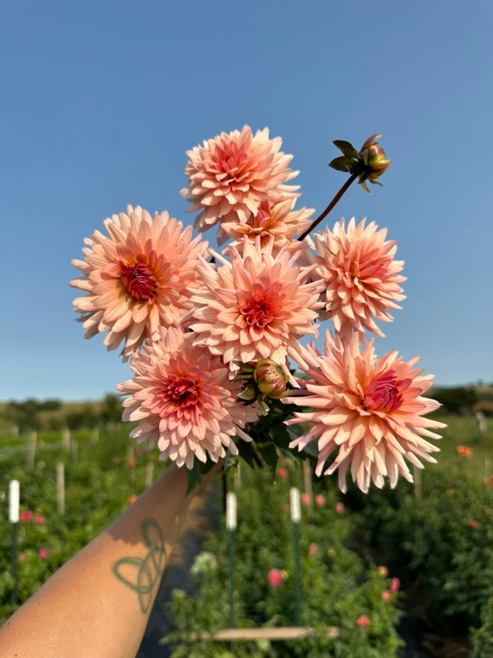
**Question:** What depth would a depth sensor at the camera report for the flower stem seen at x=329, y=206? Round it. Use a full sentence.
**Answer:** The camera is separated from the flower stem seen at x=329, y=206 by 24 inches.

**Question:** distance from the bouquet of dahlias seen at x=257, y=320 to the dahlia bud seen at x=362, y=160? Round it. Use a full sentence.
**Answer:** A string stretched from the bouquet of dahlias seen at x=257, y=320 to the dahlia bud seen at x=362, y=160 would measure 7 inches.

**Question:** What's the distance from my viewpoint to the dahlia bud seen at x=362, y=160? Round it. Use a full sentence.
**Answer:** The dahlia bud seen at x=362, y=160 lies at roughly 23 inches from the camera.

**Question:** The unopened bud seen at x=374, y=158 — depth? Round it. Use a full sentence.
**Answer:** The unopened bud seen at x=374, y=158 lies at roughly 22 inches from the camera.

